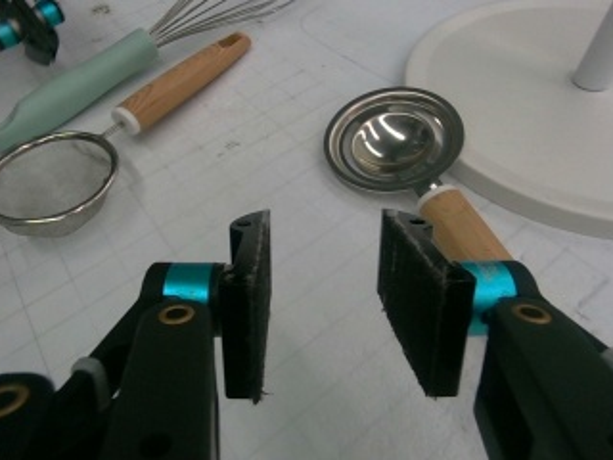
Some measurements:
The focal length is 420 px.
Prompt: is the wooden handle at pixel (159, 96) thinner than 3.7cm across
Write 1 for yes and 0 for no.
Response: 1

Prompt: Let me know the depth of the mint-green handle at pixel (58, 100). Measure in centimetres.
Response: Roughly 27.0cm.

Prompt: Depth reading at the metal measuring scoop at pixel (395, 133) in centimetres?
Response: I'd say 22.6cm.

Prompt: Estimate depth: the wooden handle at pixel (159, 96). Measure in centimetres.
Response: Estimated at 25.1cm.

